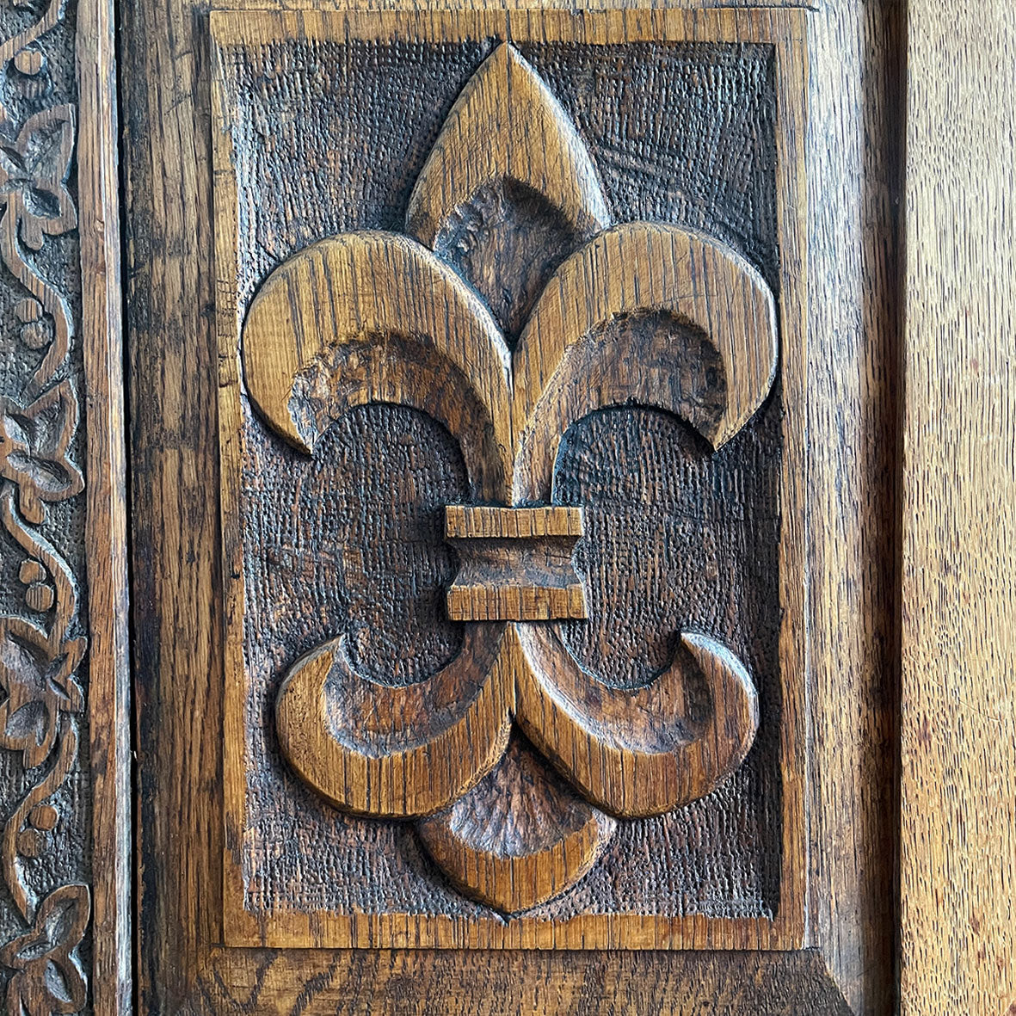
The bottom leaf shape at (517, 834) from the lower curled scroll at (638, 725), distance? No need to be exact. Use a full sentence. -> The straight-line distance between the bottom leaf shape at (517, 834) and the lower curled scroll at (638, 725) is 5 cm.
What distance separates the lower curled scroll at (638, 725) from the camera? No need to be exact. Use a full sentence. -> In camera coordinates, the lower curled scroll at (638, 725) has a depth of 41 cm.
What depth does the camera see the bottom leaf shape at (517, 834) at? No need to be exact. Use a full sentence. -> As far as I can tell, the bottom leaf shape at (517, 834) is 41 cm from the camera.
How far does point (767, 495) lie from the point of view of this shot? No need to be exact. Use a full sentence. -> In this image, the depth of point (767, 495) is roughly 41 cm.
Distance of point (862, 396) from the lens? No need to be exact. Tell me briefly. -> The distance from the camera to point (862, 396) is 41 cm.
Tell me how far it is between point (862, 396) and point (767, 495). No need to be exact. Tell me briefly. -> The distance from point (862, 396) to point (767, 495) is 4 cm.
